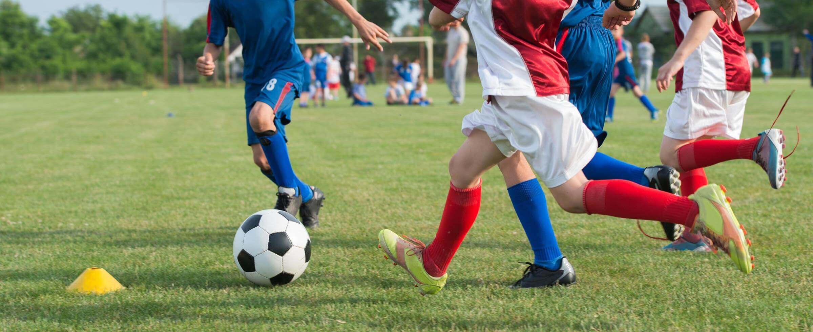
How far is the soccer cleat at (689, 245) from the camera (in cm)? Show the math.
Opposite edges: (662, 248), (711, 250)
Real size ≈ 26.7 cm
Size in pixels = √((711 - 662)² + (250 - 248)²) = 49 px
Focal length ≈ 690 px
Depth = focal length · real size / size in pixels = 690 · 26.7 / 49 = 376.0 cm
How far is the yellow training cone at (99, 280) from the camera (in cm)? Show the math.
Opposite edges: (68, 285), (124, 287)
Real size ≈ 24.8 cm
Size in pixels = √((124 - 68)² + (287 - 285)²) = 56 px
Depth = focal length · real size / size in pixels = 690 · 24.8 / 56 = 305.6 cm
